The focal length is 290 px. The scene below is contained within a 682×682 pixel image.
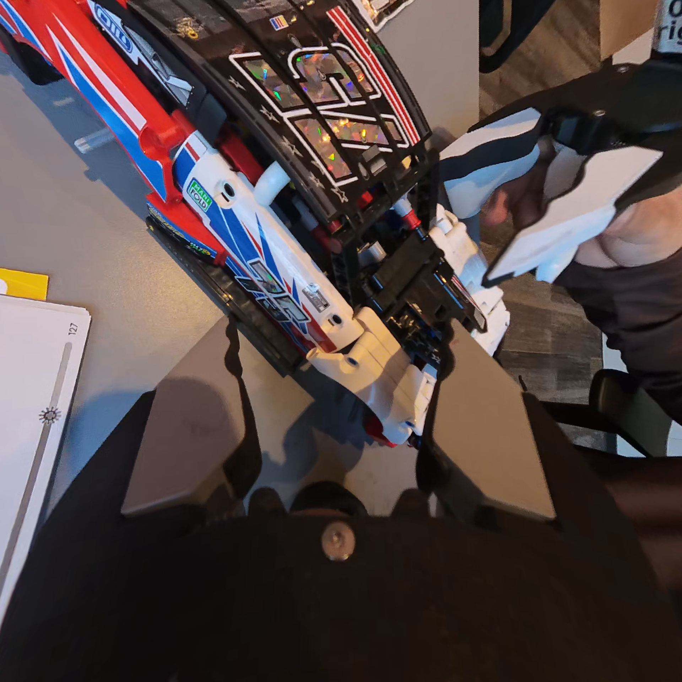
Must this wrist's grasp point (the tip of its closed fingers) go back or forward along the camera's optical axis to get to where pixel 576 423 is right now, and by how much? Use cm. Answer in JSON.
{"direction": "forward", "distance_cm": 37.0}

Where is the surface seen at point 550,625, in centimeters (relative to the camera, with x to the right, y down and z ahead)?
(3.0, 4.1, 4.1)

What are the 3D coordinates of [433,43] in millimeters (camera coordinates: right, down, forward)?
(76, -243, 234)

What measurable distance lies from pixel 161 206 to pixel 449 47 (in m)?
0.29

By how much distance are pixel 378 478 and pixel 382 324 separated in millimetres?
114

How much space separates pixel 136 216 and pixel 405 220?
0.420ft

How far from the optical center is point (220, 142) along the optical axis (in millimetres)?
103

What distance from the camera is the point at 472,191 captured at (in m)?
0.21

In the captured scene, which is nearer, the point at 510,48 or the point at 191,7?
the point at 191,7

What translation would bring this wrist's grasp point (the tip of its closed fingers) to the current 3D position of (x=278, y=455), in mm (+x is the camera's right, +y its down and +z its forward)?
(-35, 79, 7)

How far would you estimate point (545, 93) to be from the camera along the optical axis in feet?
0.61

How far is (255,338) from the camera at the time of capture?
15.6 centimetres

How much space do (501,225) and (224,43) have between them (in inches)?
65.41

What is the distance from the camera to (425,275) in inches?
5.87

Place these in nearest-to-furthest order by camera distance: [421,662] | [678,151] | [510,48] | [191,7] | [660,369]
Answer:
[421,662]
[191,7]
[678,151]
[660,369]
[510,48]

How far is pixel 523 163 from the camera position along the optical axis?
0.20 m

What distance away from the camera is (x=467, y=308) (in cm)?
15.9

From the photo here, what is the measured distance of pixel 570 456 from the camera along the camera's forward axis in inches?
2.68

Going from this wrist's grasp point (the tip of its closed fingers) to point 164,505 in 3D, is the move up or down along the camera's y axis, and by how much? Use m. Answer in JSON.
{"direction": "down", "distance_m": 0.049}

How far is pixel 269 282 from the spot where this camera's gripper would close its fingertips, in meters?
0.04

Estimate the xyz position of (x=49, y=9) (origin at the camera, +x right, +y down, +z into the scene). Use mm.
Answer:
(-85, -97, 84)

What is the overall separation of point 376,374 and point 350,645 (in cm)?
10.0

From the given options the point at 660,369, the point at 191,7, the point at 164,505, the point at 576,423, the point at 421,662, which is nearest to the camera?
the point at 421,662

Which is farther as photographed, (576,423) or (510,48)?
(510,48)

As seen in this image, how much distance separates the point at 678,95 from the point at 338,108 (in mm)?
187

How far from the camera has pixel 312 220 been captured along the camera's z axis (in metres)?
0.12

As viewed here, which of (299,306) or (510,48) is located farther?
(510,48)
